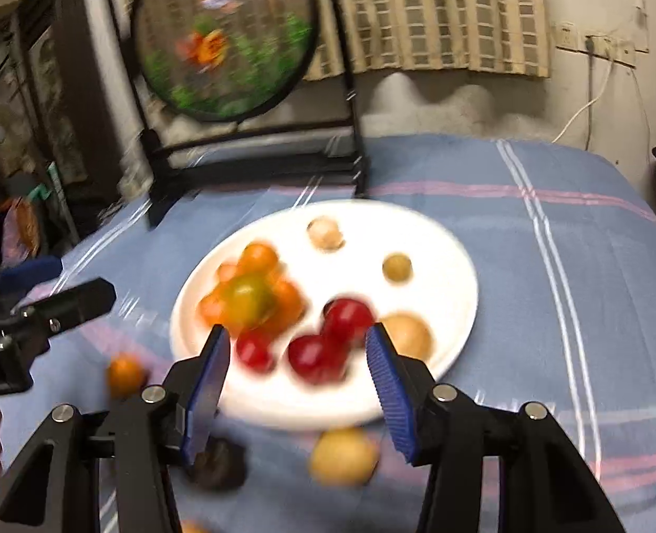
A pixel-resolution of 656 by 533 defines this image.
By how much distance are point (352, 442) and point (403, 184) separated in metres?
0.34

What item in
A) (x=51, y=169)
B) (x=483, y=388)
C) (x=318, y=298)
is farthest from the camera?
(x=51, y=169)

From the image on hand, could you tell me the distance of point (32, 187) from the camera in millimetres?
1248

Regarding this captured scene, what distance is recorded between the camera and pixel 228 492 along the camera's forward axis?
0.545ft

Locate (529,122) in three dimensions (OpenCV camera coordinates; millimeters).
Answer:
(654, -443, 808)

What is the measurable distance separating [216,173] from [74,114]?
1.27 meters

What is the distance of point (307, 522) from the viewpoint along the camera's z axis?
0.15 meters

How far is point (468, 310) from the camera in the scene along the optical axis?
8.56 inches

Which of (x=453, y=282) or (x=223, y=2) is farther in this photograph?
(x=223, y=2)

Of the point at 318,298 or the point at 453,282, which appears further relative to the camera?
the point at 318,298

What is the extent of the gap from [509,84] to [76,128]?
1.77m

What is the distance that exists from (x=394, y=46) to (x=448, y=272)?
2.775ft

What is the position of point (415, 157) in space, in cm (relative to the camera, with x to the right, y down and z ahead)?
(14.0, -16.9, 47.5)

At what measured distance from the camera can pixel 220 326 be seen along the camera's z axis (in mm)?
114

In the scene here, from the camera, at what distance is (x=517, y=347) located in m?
0.21

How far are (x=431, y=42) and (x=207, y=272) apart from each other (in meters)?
0.84

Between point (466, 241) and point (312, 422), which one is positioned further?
point (466, 241)

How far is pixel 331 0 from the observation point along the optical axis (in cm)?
28.5

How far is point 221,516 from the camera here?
0.501 ft

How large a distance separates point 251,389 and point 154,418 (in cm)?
16.3

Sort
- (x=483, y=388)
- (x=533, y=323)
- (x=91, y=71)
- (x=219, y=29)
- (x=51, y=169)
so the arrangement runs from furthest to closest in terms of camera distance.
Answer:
(x=51, y=169) > (x=91, y=71) > (x=219, y=29) > (x=533, y=323) > (x=483, y=388)

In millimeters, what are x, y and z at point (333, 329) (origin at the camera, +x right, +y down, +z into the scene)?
(4, 42, 212)

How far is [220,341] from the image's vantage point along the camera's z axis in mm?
106
